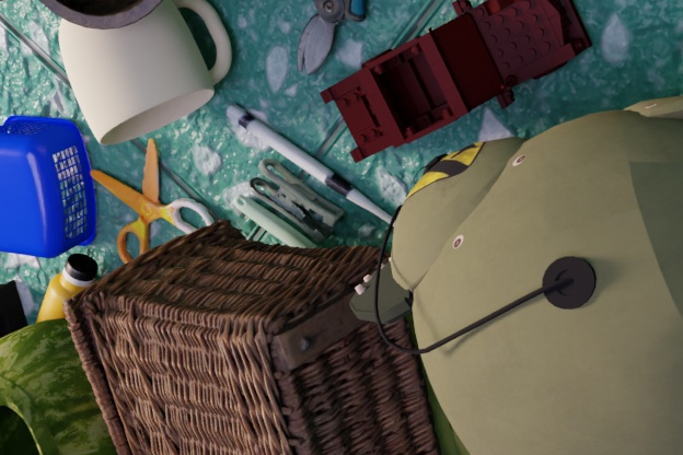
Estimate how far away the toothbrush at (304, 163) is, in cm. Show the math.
Edge pixels: (226, 109), (391, 217)
Real size parallel to the image plane ≈ 14.6 cm
Apparent size = sqrt((391 - 226)^2 + (217 - 109)^2) = 197 px
Focal length ≈ 1000 px
Distance = focal length * real size / apparent size = 1000 * 14.6 / 197 = 74.1 cm
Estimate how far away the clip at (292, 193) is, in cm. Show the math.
Edge pixels: (259, 162), (338, 223)
Real size parallel to the image plane ≈ 7.5 cm
Apparent size = sqrt((338 - 259)^2 + (223 - 162)^2) = 100 px
Distance = focal length * real size / apparent size = 1000 * 7.5 / 100 = 75.0 cm
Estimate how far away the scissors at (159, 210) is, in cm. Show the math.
Edge pixels: (149, 139), (193, 231)
Real size parallel to the image plane ≈ 8.5 cm
Apparent size = sqrt((193 - 149)^2 + (231 - 139)^2) = 102 px
Distance = focal length * real size / apparent size = 1000 * 8.5 / 102 = 83.3 cm
